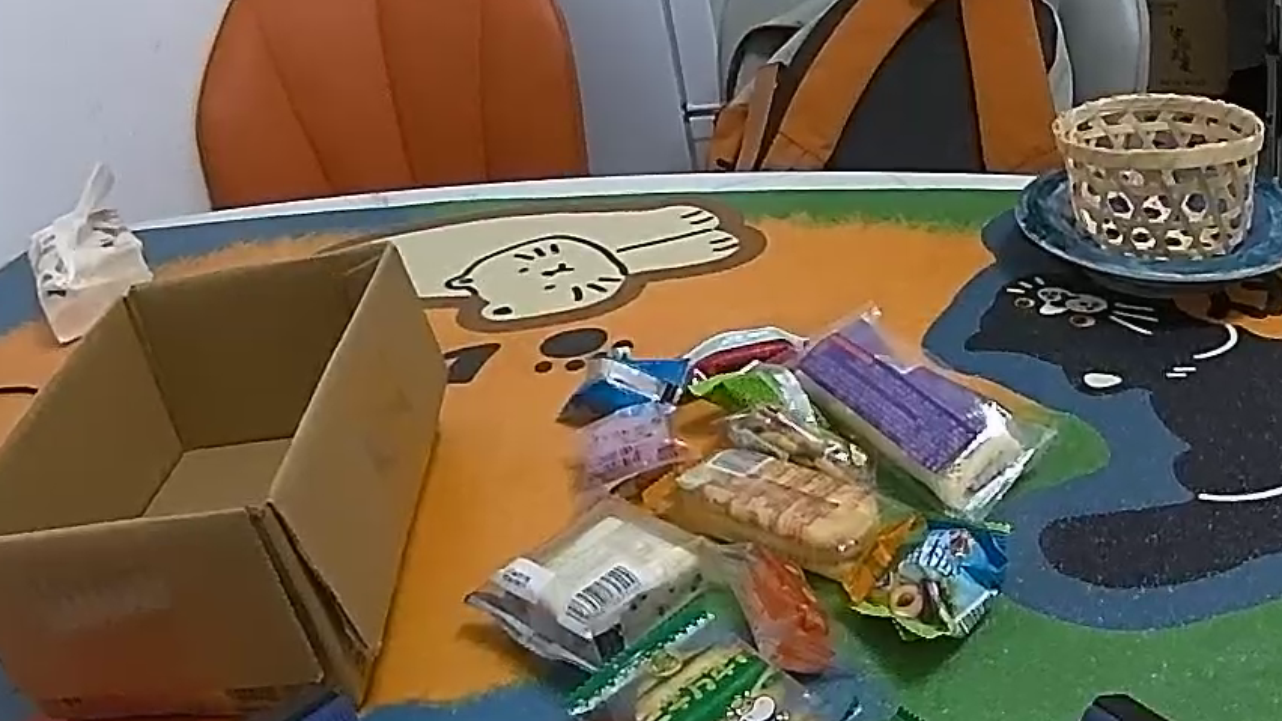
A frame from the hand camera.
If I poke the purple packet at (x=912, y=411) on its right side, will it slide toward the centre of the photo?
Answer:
Yes.
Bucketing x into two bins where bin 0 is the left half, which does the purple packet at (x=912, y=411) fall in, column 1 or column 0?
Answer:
Column 1.
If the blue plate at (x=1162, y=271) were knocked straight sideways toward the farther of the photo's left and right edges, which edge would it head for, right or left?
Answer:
Left.
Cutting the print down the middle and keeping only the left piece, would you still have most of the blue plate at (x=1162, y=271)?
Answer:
No.
